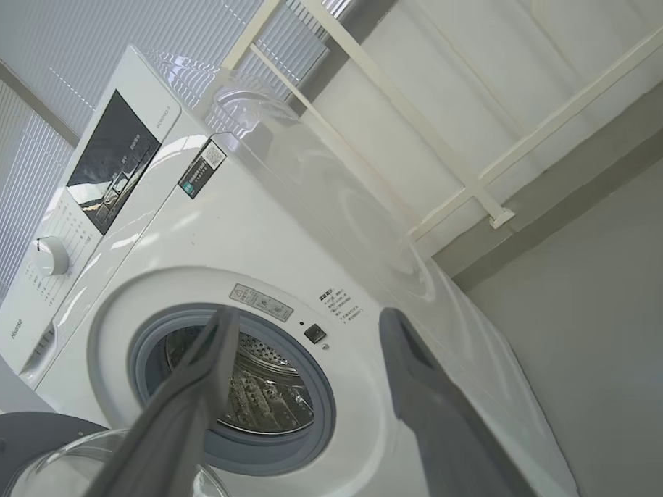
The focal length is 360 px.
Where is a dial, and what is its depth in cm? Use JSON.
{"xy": [47, 254], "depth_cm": 45.9}
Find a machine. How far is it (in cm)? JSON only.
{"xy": [269, 238], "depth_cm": 37.7}
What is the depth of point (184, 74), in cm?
41.8
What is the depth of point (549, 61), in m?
0.931
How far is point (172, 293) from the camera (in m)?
0.455
